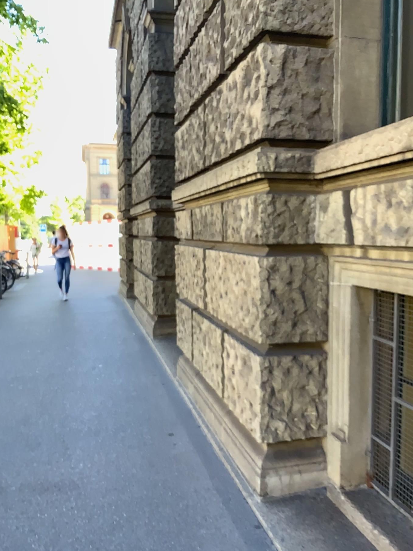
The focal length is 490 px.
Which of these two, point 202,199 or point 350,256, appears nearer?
point 350,256

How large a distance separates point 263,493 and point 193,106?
2.66 m

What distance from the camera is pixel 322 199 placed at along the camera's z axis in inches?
94.3

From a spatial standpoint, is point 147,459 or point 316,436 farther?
point 147,459

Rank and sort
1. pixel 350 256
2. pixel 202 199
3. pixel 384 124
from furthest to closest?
1. pixel 202 199
2. pixel 384 124
3. pixel 350 256

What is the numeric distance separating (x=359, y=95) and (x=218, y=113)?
3.02ft

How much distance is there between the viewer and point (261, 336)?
2450mm

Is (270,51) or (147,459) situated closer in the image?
(270,51)

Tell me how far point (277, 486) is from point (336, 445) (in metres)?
0.37

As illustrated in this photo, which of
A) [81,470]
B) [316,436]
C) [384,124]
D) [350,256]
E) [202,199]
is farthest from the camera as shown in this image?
[202,199]

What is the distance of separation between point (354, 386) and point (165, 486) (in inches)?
47.0

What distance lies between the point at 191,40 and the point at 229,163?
1.57 m

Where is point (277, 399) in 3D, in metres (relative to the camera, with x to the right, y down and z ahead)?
(0.36, 0.63, 2.51)

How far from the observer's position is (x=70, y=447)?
3.27 meters

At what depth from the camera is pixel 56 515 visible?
249 cm

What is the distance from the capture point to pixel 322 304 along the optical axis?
8.24 ft

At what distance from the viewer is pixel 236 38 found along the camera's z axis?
2.68m

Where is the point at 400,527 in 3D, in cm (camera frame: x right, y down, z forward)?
(82, 107, 210)

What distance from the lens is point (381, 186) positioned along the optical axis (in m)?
1.94

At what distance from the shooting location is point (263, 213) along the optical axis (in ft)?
7.89

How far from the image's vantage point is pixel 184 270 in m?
4.19

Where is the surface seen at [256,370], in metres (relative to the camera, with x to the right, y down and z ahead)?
(0.26, 0.48, 2.51)

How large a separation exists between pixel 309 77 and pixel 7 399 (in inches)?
139
